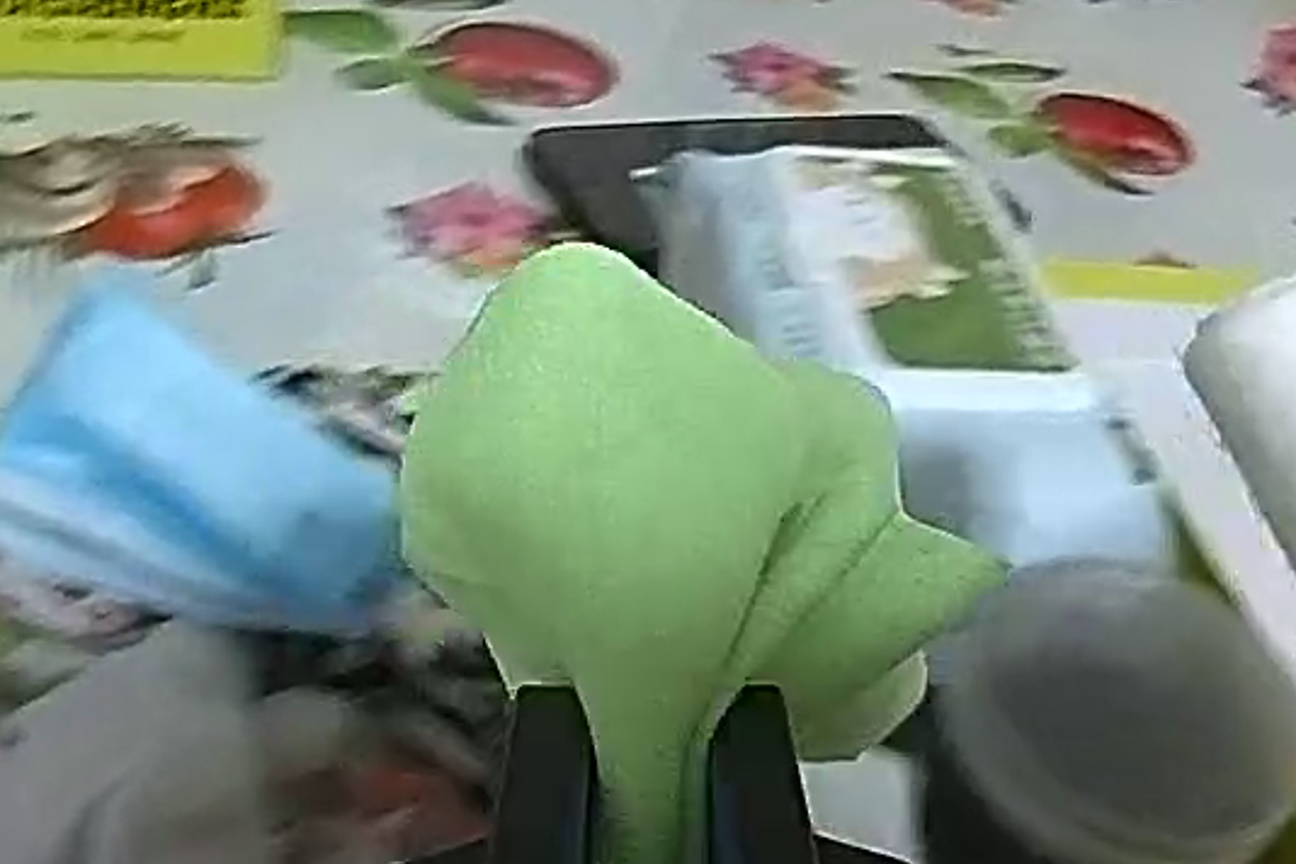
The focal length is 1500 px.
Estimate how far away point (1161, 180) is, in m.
0.564
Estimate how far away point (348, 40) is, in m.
0.527
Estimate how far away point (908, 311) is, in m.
0.324
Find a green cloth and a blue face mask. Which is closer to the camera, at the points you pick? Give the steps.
Green cloth: pixel (658, 518), depth ≈ 11.7 cm
Blue face mask: pixel (146, 472), depth ≈ 25.2 cm
Comparison: 11.7 < 25.2
Closer: green cloth
